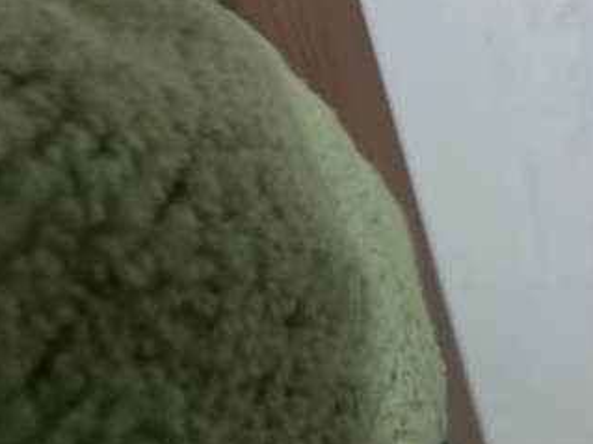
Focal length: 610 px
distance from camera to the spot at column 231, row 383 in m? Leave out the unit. 0.062
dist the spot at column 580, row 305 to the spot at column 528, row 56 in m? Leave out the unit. 0.158
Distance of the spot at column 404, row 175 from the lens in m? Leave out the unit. 0.328
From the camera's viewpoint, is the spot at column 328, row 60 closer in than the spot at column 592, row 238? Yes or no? Yes
